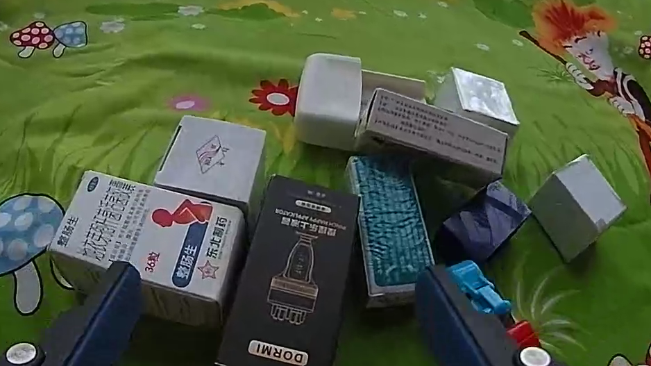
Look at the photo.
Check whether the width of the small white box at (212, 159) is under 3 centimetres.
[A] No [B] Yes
A
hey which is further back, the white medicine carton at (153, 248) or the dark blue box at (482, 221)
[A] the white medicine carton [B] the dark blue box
B
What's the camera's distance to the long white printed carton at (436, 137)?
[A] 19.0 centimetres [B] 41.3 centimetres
A
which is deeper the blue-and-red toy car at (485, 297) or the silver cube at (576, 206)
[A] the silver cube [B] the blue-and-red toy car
A
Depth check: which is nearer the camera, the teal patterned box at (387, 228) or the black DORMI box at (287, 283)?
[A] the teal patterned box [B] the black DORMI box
B
